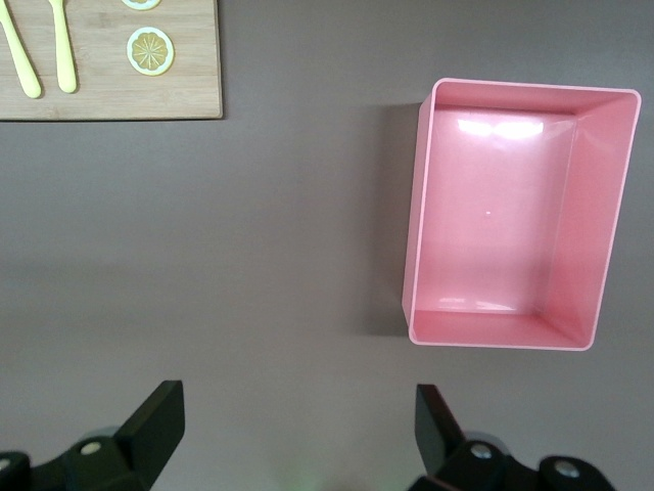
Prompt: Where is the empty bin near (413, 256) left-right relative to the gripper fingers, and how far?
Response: 12.5 cm right

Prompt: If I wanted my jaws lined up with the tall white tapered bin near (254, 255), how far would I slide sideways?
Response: Not visible

